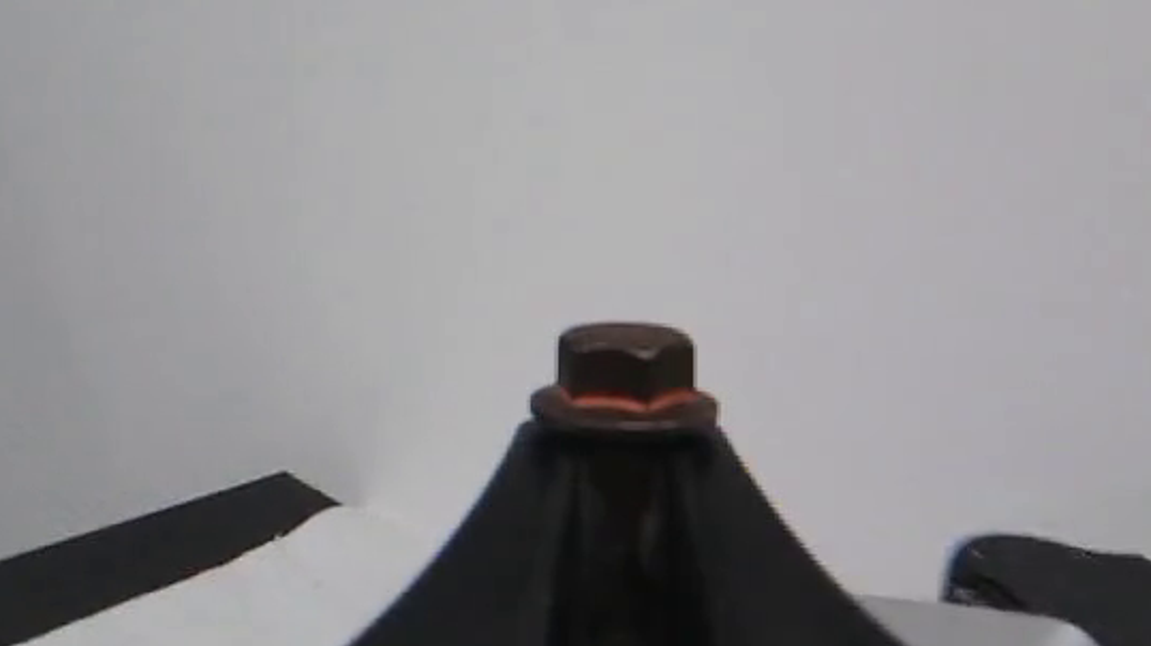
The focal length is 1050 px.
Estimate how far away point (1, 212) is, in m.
0.98
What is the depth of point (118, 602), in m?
0.66
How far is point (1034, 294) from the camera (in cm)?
61.2
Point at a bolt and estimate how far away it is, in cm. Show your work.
Location: (625, 377)
Endpoints: (557, 362), (694, 362)
Size in pixels = 694 - 557 = 137 px
Actual size: about 1.4 cm
Distance = focal length * actual size / size in pixels = 1050 * 1.4 / 137 = 10.7 cm
